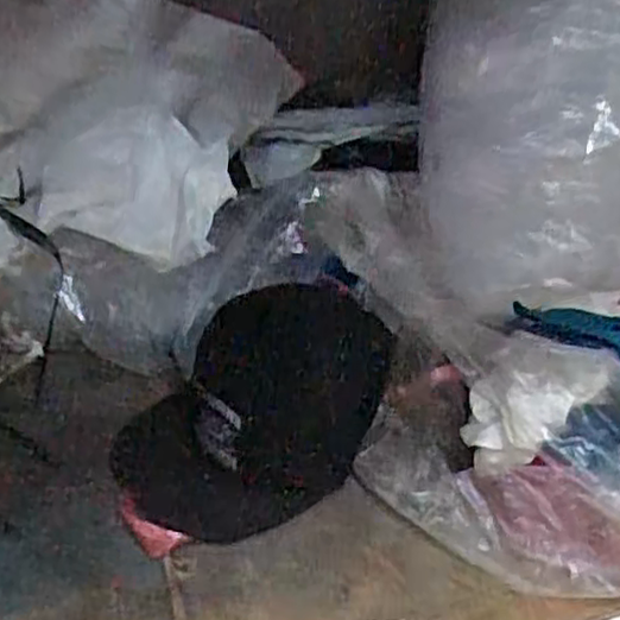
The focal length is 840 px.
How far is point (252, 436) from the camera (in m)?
0.705
